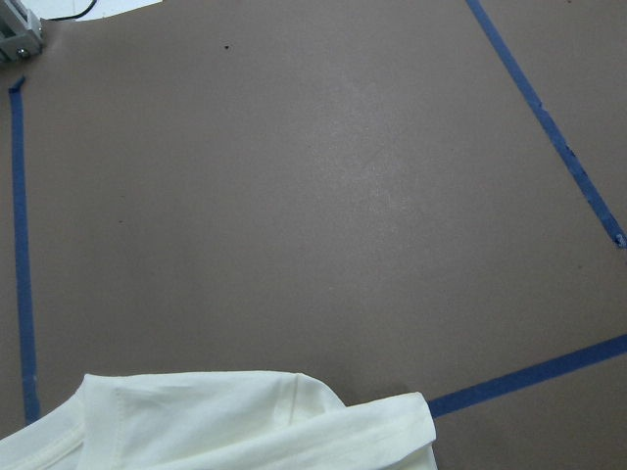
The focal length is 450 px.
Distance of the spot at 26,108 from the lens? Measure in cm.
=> That's 38.2 cm.
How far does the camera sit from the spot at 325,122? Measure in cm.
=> Depth: 35.3 cm.
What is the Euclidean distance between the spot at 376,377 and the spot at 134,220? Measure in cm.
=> It comes to 20.3 cm.
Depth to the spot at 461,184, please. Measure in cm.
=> The spot at 461,184 sits about 32.3 cm away.
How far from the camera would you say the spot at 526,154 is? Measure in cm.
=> Roughly 32.9 cm from the viewpoint.
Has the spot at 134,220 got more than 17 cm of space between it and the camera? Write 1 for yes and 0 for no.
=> 1
